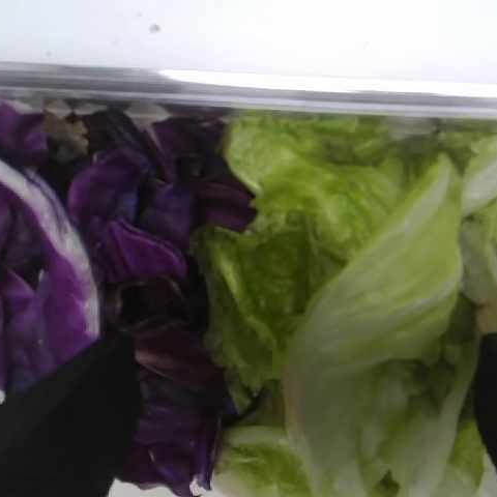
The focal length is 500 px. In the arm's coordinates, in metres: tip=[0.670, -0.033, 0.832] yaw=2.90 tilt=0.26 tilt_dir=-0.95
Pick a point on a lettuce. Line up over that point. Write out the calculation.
Lettuce: pixel (368, 312)
Going straight down, the gripper lands at: (307, 372)
Gap right in the picture: about 0.014 m
Gap up in the picture: about 0.018 m
Picture right, in the arm's axes = (cos(yaw), sin(yaw)) = (cos(2.90), sin(2.90)) = (-0.971, 0.239)
Picture up, in the arm's axes = (-sin(yaw), cos(yaw)) = (-0.239, -0.971)
Move = gap right * picture right + gap up * picture up = 0.014 * (-0.971, 0.239) + 0.018 * (-0.239, -0.971) = (-0.018, -0.014) m
Target = tip + move = (0.670, -0.033) + (-0.018, -0.014) = (0.652, -0.047) m
Length of the move = sqrt((-0.018)^2 + (-0.014)^2) = 0.023 m
Lined up already (within 0.02 m)? 0.023 >= 0.02, so no
